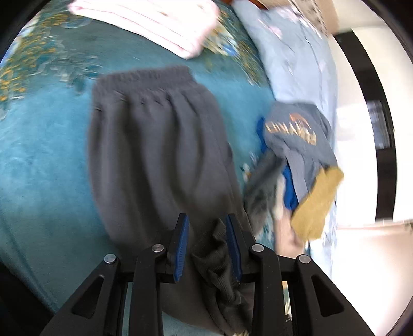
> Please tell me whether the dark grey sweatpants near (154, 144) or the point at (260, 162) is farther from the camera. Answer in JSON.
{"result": "point at (260, 162)"}
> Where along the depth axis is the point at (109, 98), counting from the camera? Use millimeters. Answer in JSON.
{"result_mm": 146}
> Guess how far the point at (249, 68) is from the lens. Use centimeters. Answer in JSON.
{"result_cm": 40.9}
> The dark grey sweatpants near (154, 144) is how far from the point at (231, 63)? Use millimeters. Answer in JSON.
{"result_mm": 353}
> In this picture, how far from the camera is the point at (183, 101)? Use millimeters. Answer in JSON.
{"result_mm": 197}
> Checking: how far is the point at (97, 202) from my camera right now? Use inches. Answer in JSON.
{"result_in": 5.3}
